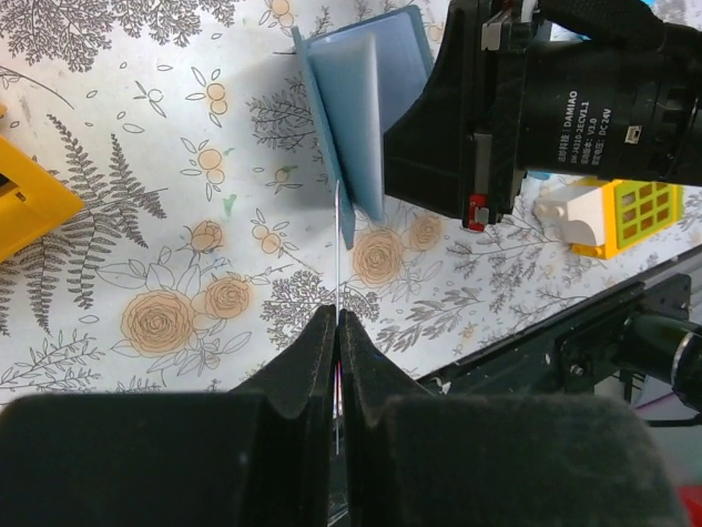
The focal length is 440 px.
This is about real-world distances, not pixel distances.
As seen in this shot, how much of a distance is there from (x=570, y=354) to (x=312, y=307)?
0.273 m

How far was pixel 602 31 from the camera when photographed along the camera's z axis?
157mm

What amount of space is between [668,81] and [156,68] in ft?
0.749

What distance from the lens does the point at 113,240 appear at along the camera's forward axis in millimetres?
231

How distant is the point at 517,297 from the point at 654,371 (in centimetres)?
16.3

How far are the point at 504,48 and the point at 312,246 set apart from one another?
0.163m

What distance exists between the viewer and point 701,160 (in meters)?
0.164

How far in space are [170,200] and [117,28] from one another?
88 mm

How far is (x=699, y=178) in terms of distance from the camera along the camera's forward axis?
0.170 metres

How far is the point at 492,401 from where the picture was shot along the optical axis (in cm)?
3.4

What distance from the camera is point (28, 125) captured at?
0.670ft

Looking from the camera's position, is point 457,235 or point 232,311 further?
point 457,235

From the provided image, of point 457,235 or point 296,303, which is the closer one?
point 296,303

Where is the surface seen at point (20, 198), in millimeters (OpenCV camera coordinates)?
(-135, -27, 173)

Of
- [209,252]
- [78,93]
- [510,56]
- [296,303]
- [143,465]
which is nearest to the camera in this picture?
[143,465]

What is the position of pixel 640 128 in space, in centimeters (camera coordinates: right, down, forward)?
(11.0, -5.1, 16.6)

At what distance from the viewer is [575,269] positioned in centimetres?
39.9

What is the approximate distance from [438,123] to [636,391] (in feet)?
1.450

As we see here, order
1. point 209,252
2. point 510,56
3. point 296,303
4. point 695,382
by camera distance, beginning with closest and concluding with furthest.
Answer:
point 510,56
point 209,252
point 296,303
point 695,382

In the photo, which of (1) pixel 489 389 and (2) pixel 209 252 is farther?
(1) pixel 489 389

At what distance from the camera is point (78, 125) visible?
0.699ft

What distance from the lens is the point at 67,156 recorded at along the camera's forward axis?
0.213 m

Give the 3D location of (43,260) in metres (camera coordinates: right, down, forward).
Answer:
(-0.158, -0.002, 0.218)
